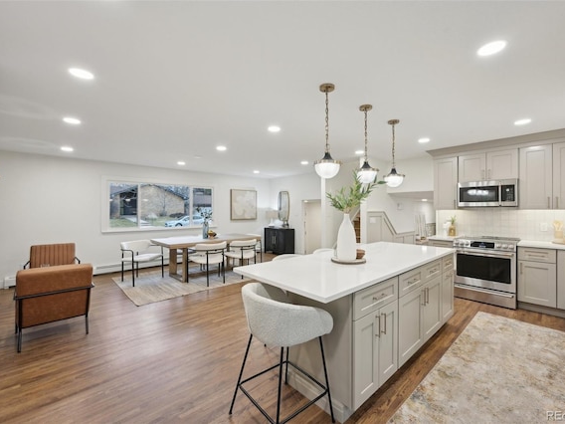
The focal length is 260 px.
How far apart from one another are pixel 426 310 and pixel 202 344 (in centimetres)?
230

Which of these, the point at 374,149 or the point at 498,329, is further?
the point at 374,149

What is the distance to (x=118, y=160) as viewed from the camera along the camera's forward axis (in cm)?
587

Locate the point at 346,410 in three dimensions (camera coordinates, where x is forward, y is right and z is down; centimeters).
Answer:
(176, 43, 134)

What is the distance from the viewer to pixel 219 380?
7.26 feet

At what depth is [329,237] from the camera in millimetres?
6428

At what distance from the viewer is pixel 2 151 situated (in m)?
4.92

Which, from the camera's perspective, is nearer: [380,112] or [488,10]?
[488,10]

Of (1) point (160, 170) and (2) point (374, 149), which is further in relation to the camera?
(1) point (160, 170)

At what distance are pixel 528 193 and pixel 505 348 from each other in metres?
2.47

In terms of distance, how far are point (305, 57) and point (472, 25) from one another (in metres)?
1.03

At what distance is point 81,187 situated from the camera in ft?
18.7

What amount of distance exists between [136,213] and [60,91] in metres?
4.37

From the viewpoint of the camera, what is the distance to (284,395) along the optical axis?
202cm

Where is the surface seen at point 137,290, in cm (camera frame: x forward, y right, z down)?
(471, -252, 136)

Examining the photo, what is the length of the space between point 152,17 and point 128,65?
67cm

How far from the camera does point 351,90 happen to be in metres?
2.40

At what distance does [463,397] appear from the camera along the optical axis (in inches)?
76.9

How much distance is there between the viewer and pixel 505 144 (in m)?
3.92

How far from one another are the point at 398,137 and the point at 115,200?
6.05 m

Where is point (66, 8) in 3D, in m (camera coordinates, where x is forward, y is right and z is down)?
(1.48, -1.17, -1.11)

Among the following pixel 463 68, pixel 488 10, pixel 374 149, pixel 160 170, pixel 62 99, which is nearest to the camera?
pixel 488 10

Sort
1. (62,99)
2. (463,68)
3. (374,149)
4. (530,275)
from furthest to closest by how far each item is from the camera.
(374,149) → (530,275) → (62,99) → (463,68)
